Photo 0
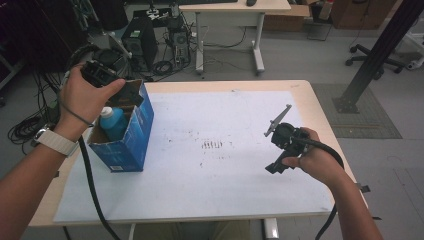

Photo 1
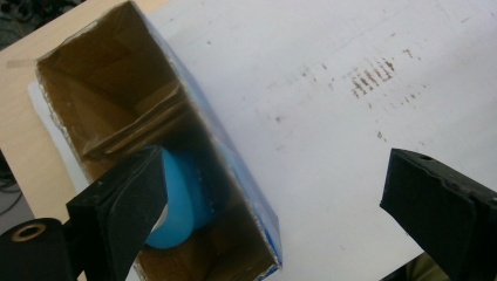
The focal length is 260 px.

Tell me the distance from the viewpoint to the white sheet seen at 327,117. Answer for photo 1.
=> 14.2in, roughly.
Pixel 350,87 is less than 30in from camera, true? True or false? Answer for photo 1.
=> True
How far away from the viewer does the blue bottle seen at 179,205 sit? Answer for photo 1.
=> It's 7.4in away.
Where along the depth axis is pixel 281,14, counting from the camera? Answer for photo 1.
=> 15.0in from the camera.
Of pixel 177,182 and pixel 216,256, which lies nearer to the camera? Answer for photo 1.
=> Closer: pixel 177,182
